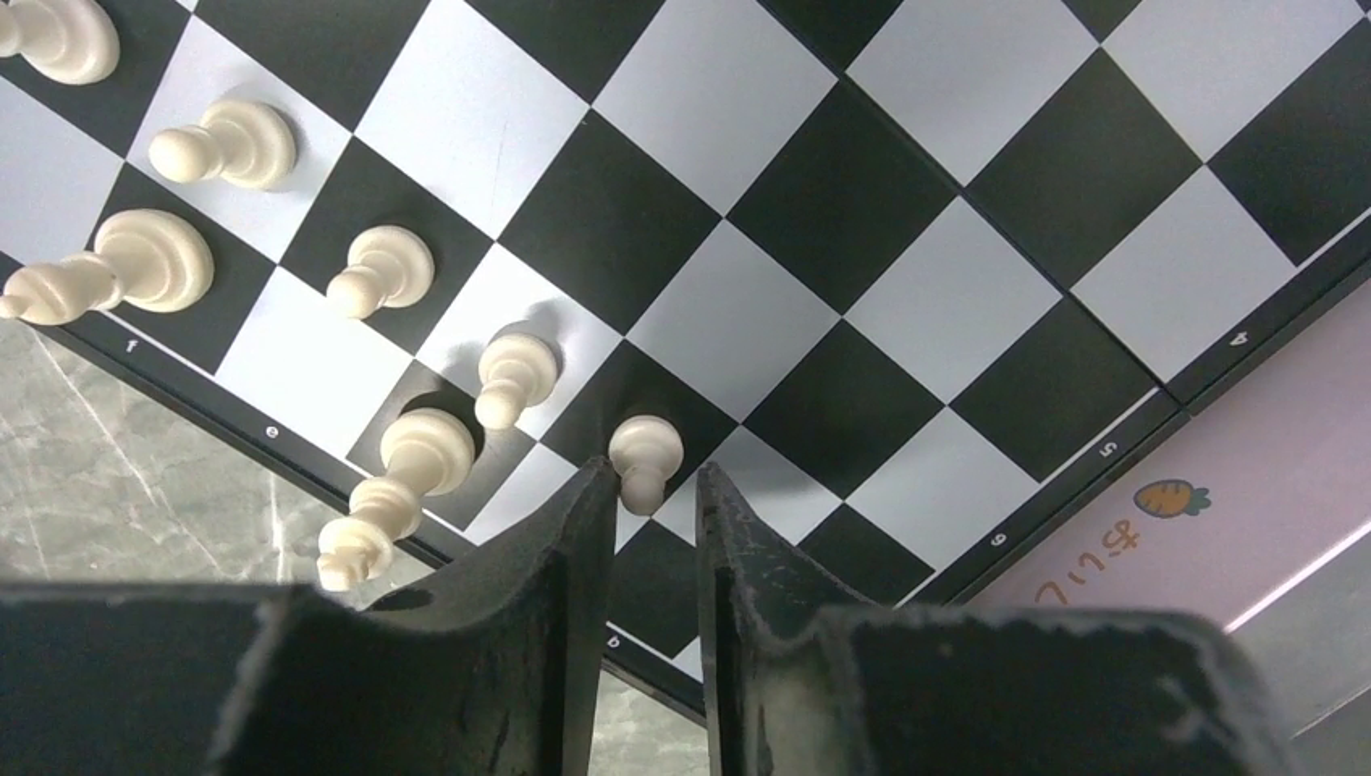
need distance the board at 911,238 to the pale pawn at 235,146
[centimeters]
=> 12.3 cm
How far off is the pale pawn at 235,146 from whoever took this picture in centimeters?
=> 12.0 cm
